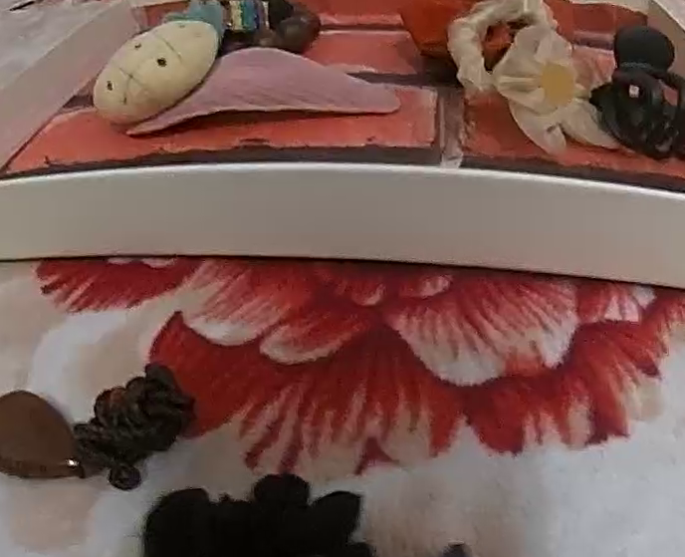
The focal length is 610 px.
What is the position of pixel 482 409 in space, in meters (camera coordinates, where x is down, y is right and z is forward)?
(0.031, 0.034, 0.144)

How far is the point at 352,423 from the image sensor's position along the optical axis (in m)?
0.143

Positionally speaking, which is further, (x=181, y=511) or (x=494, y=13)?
(x=494, y=13)

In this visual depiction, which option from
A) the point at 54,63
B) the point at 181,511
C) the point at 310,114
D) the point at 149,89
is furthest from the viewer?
the point at 54,63

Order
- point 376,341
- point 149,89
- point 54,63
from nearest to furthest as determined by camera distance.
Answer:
point 376,341
point 149,89
point 54,63

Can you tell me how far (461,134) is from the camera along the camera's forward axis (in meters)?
0.239

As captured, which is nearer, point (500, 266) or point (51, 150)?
point (500, 266)

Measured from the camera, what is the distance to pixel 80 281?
0.196m

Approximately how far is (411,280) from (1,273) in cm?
15.0

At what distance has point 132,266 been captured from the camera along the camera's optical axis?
19.8cm

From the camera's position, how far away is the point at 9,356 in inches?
6.84

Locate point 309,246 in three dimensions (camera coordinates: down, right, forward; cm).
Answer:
(-1.0, -1.0, 18.3)

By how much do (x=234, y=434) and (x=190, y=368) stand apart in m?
0.027

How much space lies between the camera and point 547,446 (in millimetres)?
135

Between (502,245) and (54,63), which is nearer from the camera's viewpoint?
(502,245)

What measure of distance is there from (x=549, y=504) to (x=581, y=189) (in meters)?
0.081

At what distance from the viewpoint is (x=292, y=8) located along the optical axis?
1.085ft

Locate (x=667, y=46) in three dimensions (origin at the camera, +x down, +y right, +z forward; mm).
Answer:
(-101, 127, 212)

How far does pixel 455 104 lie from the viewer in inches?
10.24

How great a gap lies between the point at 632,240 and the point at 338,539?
0.115 m

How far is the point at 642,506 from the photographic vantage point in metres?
0.120
